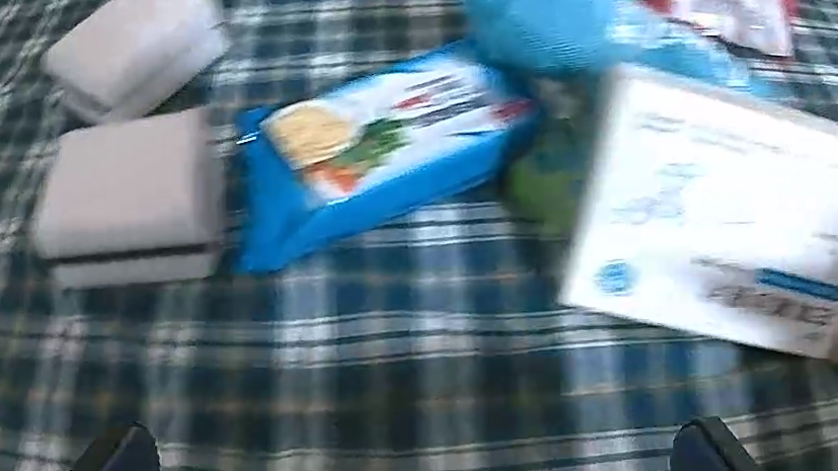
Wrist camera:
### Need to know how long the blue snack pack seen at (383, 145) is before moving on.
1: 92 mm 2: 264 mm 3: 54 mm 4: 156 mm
1: 92 mm

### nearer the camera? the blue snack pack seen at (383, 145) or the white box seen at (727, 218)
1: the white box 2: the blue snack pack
1: the white box

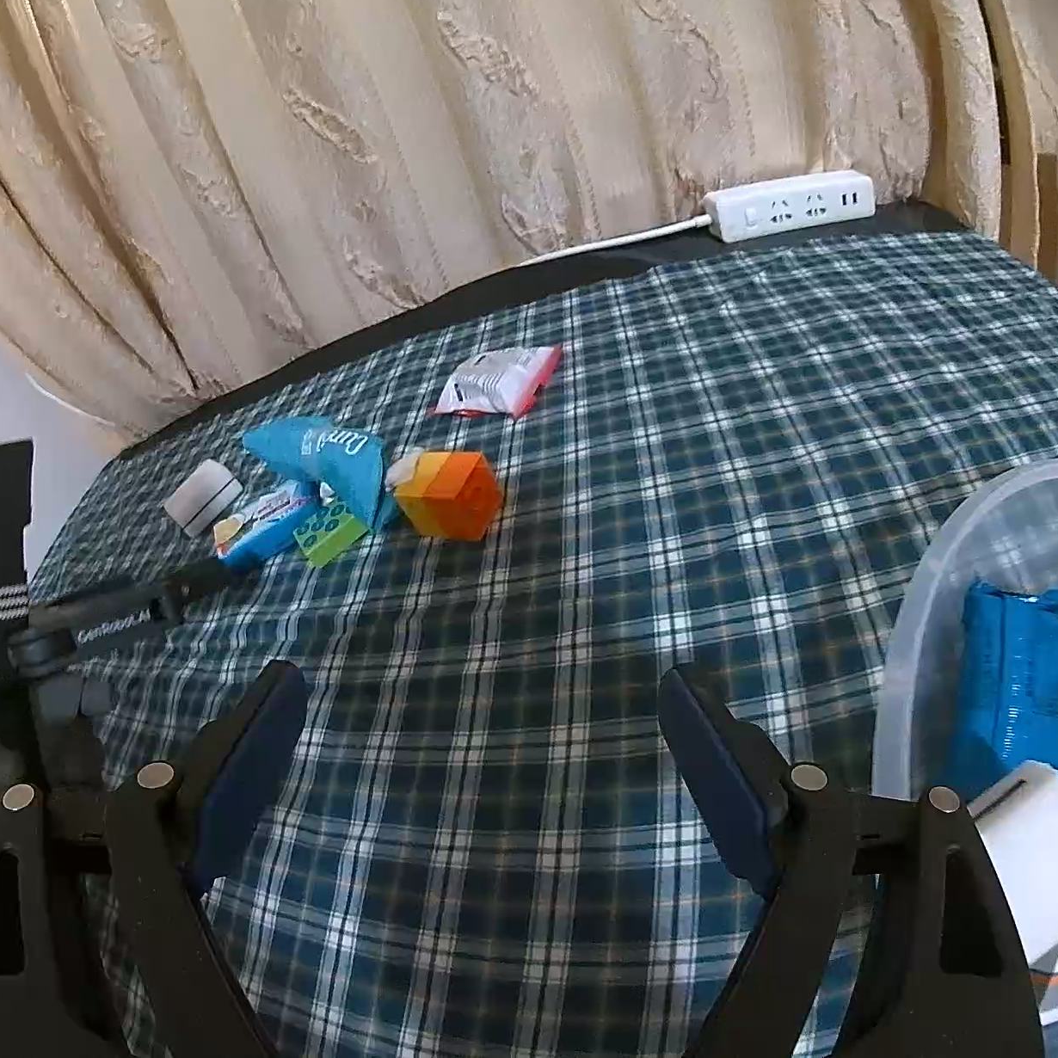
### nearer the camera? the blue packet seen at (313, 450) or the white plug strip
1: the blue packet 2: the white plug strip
1: the blue packet

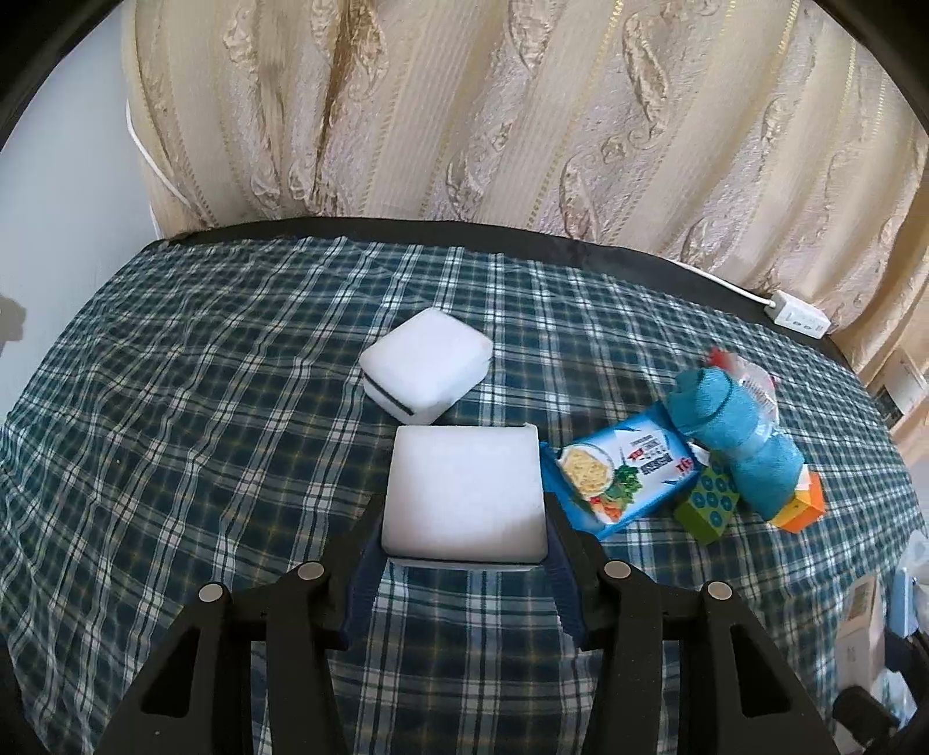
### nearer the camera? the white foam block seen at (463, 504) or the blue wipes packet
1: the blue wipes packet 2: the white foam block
2: the white foam block

